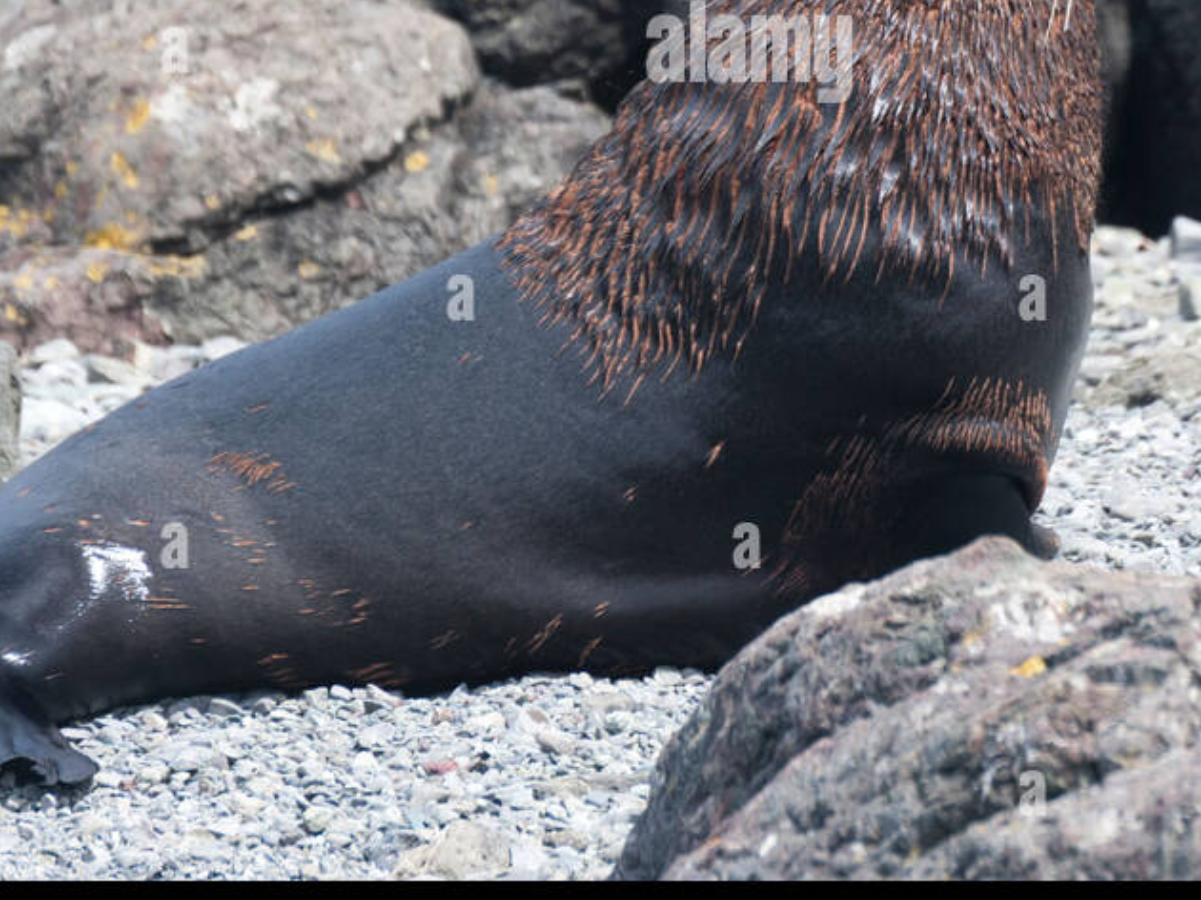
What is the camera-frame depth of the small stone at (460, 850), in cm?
380.7
